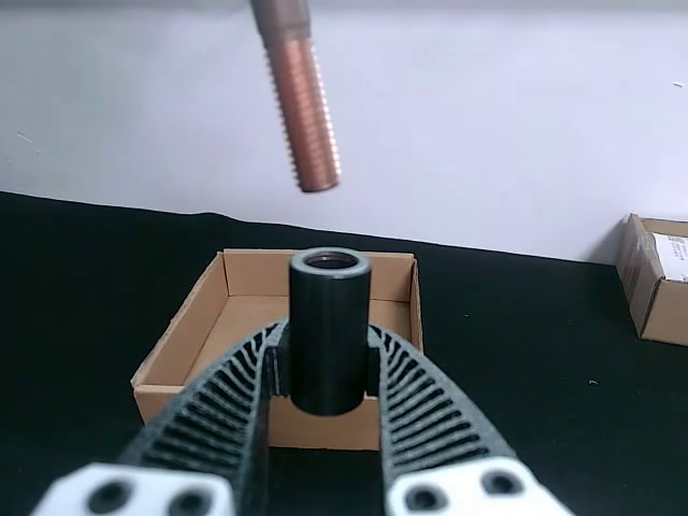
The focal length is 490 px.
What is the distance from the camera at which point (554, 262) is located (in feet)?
1.412

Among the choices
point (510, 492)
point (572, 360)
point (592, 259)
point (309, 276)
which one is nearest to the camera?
point (510, 492)

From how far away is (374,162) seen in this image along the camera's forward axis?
433 millimetres

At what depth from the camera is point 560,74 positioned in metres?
0.367

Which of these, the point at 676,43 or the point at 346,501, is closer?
the point at 346,501

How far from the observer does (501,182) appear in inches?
16.26

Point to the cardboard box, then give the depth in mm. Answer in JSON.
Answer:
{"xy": [255, 275], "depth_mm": 386}

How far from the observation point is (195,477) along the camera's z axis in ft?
0.242

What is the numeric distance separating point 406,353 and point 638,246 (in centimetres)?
32.0

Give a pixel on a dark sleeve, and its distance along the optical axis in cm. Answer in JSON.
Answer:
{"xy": [328, 328], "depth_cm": 11.2}

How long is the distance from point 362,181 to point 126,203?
26.4 cm

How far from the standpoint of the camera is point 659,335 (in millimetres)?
333

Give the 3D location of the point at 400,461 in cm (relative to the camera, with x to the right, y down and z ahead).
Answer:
(1.0, 3.6, 8.3)

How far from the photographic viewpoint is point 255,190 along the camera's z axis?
478 millimetres

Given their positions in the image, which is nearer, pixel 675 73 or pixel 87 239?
pixel 675 73

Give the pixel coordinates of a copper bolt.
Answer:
(303, 119)

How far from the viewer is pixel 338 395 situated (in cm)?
11.8

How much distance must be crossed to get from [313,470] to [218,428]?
197 mm

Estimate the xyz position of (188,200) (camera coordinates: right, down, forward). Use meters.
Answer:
(-0.156, -0.051, 0.505)
